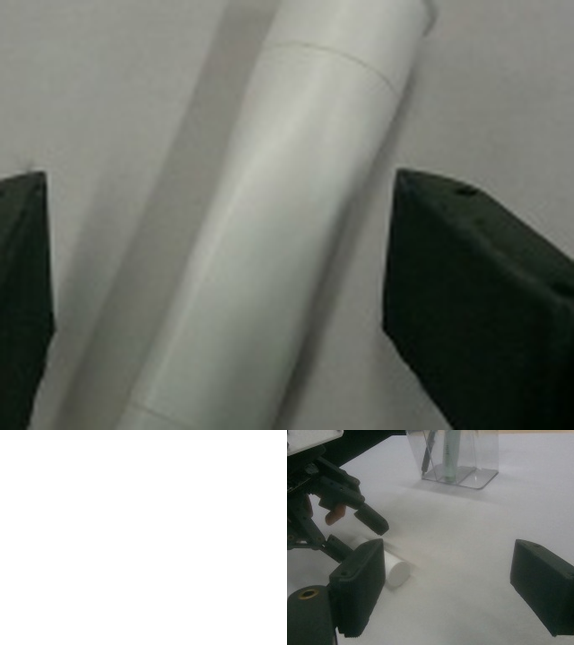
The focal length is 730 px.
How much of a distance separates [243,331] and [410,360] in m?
0.022

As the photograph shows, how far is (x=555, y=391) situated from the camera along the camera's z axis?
75 millimetres

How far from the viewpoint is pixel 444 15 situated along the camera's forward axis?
0.147m

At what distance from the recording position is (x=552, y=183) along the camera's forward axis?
142 millimetres

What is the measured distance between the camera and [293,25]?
115 mm

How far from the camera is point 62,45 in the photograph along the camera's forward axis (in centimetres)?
12.9

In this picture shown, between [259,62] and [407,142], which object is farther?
[407,142]

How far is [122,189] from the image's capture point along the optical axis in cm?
12.5

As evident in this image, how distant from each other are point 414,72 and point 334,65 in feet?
0.115

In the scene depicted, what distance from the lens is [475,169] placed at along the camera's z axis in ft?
0.458

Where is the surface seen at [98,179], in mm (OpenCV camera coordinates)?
(-33, -6, 125)

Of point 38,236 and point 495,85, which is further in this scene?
point 495,85

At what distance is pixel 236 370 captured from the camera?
101mm

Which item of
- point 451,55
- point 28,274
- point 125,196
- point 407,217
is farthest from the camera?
point 451,55

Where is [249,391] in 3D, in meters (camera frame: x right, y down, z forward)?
(-0.005, 0.024, 0.101)

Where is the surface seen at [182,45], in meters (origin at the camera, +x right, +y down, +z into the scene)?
(-0.020, -0.032, 0.134)

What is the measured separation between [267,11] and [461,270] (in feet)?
0.240

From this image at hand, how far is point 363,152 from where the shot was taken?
11.4 centimetres

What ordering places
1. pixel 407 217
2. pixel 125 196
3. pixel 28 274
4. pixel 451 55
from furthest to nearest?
pixel 451 55 → pixel 125 196 → pixel 407 217 → pixel 28 274

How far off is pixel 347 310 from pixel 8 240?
68 millimetres

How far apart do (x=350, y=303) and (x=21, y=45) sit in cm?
7.5

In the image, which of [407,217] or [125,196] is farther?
[125,196]
